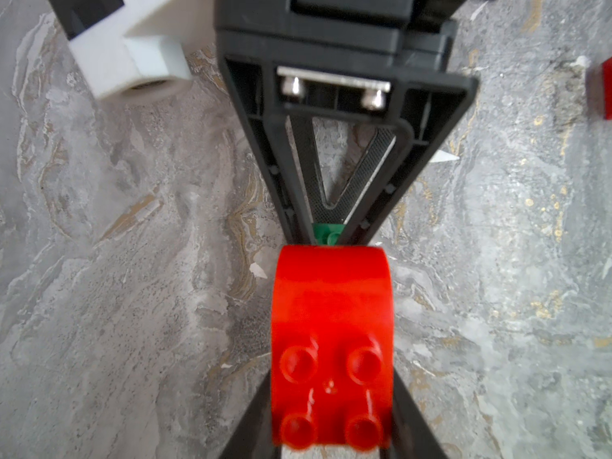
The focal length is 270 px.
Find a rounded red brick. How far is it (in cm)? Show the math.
Pixel: (329, 330)
Edges: (271, 348), (392, 349)
Size in the image = √((392 − 271)² + (349 − 348)²) = 121 px
Actual size ≈ 3.1 cm
Depth = focal length × actual size ÷ size in the image = 270 × 3.1 ÷ 121 = 6.9 cm
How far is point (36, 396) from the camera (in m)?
0.190
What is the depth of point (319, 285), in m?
0.075
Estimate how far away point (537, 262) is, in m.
0.159
